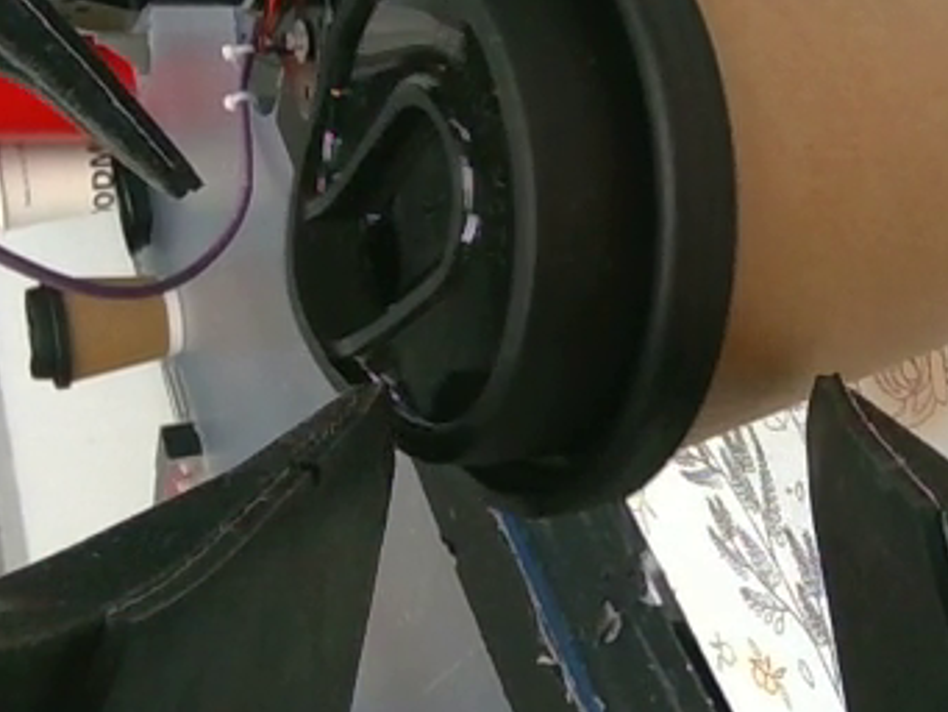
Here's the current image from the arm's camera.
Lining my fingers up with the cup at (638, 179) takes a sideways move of 0.5cm to the right.
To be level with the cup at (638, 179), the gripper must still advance 0.6cm.
